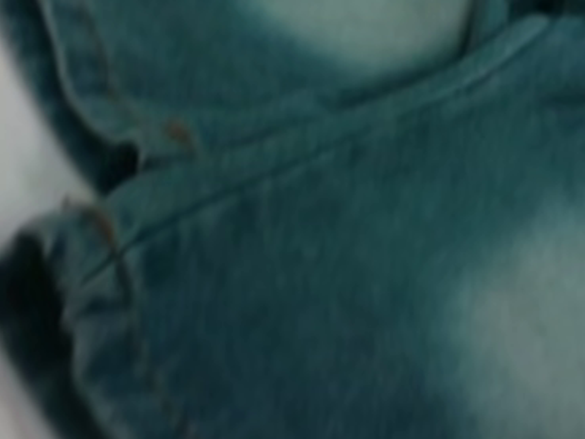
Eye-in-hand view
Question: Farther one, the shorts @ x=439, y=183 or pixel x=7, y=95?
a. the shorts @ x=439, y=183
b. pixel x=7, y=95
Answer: a

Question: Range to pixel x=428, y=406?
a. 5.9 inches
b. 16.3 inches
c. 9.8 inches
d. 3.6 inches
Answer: c

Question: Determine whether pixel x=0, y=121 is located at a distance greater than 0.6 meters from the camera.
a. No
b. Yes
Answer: a

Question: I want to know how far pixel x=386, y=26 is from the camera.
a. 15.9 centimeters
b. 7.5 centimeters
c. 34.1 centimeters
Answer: c

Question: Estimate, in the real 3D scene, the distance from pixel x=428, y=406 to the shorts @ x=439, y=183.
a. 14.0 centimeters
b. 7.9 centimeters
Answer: b

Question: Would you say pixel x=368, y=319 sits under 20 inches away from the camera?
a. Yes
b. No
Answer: a

